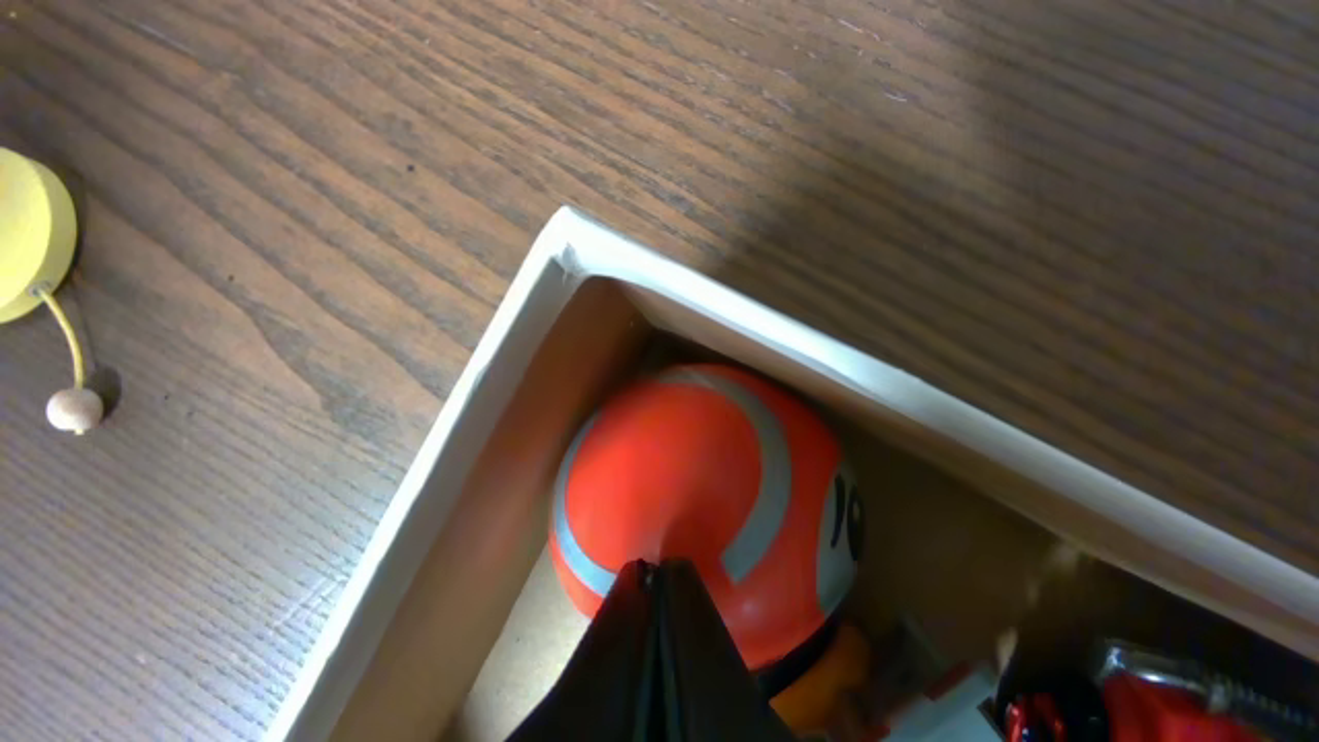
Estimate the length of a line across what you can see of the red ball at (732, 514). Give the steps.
Physical size ≈ 5.3 cm
Endpoints: (563, 459), (859, 556)
Size in pixels = √((859 - 563)² + (556 - 459)²) = 311 px
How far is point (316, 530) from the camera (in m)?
0.176
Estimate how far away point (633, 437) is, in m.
0.107
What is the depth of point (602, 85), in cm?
17.4
